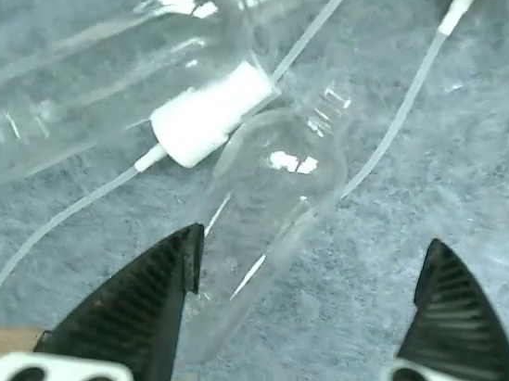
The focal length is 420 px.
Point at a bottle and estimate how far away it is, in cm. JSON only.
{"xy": [280, 171], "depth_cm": 16.4}
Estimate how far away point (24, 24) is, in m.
0.141
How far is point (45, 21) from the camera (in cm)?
14.1
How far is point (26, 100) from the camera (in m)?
0.152
